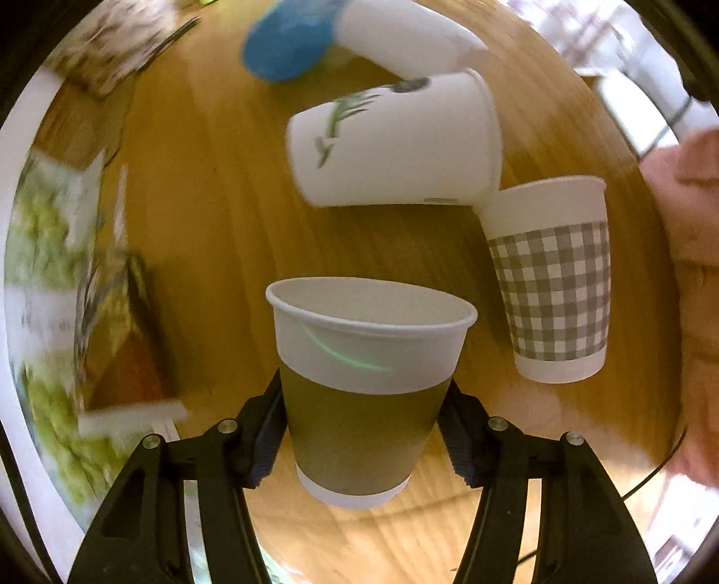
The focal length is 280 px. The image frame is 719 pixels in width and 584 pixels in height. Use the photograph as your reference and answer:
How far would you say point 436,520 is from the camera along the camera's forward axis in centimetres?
14.1

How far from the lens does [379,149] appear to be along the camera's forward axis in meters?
0.094

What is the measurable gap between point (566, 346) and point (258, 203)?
7.05 inches

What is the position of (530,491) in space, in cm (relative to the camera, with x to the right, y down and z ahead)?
(12.3, 13.8, 13.5)

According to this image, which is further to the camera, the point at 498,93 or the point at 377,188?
the point at 498,93

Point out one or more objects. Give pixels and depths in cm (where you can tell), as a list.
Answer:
- blue cup (287, 40)
- wooden table (202, 189): 15.9 cm
- leaf-print cup (396, 139): 9.0 cm
- olive-banded paper cup (366, 386): 6.7 cm
- grey checked cup (557, 279): 8.6 cm
- plain white cup (404, 35)

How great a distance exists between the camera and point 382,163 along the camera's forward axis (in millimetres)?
97

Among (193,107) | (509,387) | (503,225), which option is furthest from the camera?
(193,107)

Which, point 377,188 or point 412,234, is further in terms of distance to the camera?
point 412,234

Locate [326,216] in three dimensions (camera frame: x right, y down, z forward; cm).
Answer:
(-1.9, -4.8, 15.0)

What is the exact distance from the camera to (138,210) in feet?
0.540

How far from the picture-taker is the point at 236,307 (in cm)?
15.5

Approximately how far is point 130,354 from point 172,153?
16.1 cm

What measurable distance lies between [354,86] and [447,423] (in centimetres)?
20.6

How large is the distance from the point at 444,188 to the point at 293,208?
9.0 centimetres

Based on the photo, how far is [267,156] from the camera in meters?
0.155

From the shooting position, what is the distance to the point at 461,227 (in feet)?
0.471

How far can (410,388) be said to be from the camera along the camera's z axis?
0.070m
